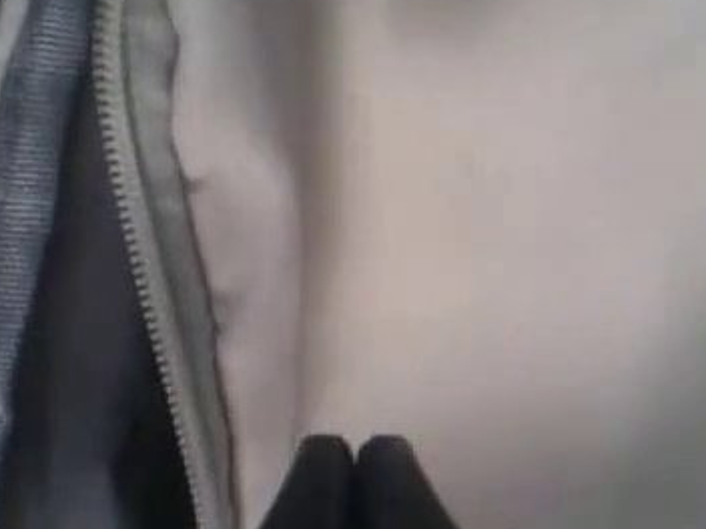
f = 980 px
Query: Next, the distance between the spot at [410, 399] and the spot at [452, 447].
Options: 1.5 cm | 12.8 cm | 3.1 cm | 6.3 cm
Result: 1.5 cm
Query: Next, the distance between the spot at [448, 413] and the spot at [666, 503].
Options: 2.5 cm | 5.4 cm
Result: 5.4 cm
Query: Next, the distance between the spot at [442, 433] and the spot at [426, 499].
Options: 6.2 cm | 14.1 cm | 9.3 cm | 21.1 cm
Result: 14.1 cm
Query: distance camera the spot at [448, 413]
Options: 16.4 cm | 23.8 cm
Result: 23.8 cm
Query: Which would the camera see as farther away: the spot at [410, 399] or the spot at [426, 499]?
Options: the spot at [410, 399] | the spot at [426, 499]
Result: the spot at [410, 399]
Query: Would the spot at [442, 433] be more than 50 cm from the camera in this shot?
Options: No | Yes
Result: No
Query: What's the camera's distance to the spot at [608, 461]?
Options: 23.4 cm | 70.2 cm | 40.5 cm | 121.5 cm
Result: 23.4 cm
